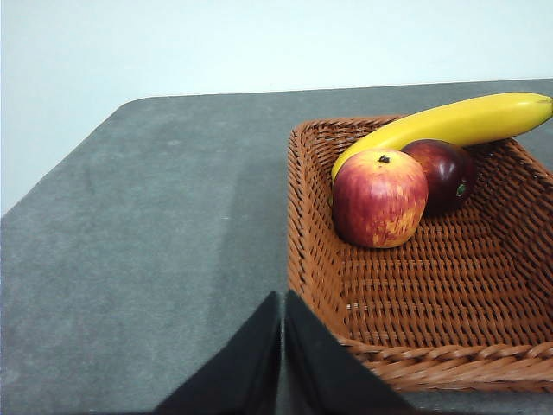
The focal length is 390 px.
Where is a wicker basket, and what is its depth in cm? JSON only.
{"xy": [446, 310], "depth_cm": 25.7}
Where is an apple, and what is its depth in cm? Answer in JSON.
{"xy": [378, 188], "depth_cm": 27.2}
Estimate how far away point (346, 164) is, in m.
0.29
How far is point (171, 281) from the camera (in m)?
0.30
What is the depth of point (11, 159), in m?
0.76
